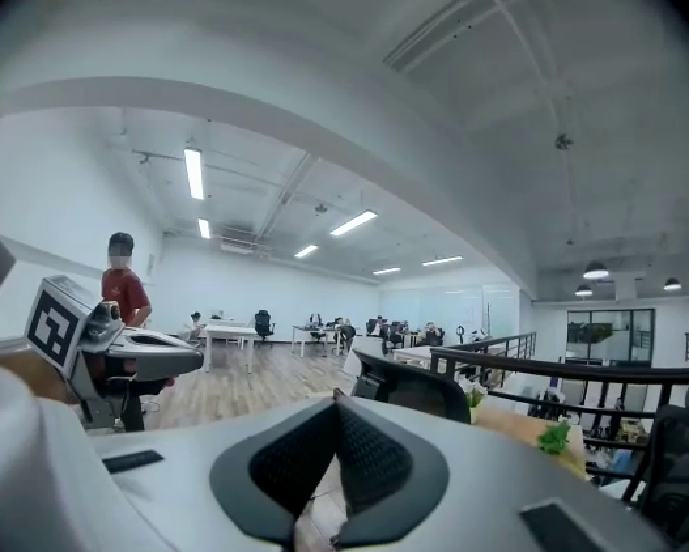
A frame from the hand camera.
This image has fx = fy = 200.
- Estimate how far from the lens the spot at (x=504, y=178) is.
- 252.6 centimetres
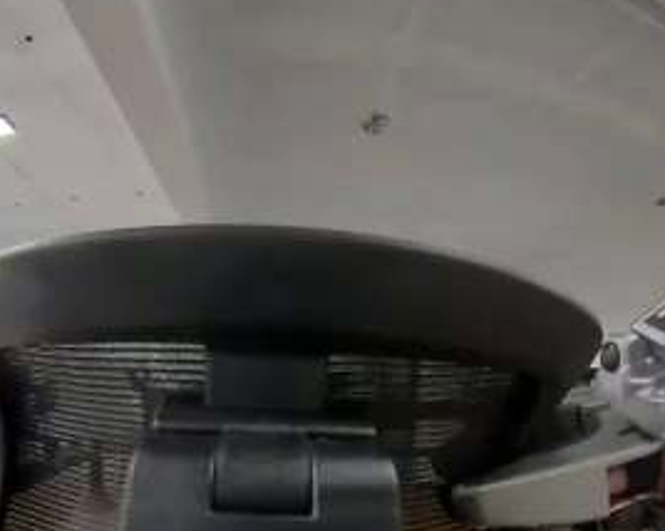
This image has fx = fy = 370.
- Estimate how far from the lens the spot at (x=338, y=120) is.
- 351.8 centimetres
